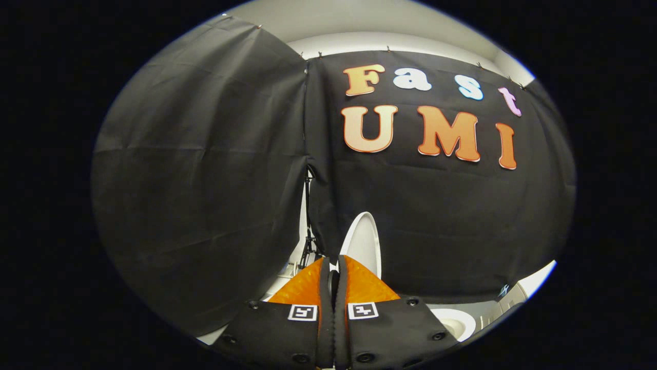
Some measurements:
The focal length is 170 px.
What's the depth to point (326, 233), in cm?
123.3 cm
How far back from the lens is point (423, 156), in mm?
824 mm
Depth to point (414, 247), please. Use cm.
91.9 cm
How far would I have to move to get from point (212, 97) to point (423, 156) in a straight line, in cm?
108.5 cm
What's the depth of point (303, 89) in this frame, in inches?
41.3 in
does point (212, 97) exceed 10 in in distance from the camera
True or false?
true
